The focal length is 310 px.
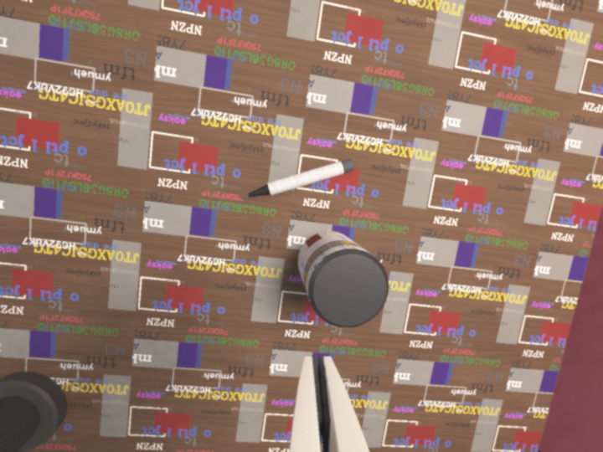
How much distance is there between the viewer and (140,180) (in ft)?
1.128

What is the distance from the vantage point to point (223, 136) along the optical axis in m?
0.346

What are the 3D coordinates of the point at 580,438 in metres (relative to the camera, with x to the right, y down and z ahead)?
(0.489, 0.372, 0.535)

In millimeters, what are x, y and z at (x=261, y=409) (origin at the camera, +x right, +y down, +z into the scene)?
(-52, 239, 397)

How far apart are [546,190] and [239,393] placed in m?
0.475

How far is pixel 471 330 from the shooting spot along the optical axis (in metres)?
0.412

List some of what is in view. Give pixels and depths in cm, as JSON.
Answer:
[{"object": "can", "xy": [342, 279], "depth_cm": 26.8}, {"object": "marker", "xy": [304, 178], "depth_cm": 34.7}]

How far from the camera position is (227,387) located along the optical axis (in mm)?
388

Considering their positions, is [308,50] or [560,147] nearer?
[308,50]

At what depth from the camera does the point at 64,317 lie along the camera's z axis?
0.356 m

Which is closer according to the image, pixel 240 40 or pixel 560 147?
pixel 240 40

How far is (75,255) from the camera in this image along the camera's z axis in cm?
34.8

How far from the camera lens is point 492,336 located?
1.367 feet

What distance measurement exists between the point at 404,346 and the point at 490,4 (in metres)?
0.430

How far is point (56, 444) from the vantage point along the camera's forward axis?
37.6cm

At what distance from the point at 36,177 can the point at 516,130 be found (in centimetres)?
56.2

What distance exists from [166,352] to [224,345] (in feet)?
0.229

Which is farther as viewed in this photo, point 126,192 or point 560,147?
point 560,147
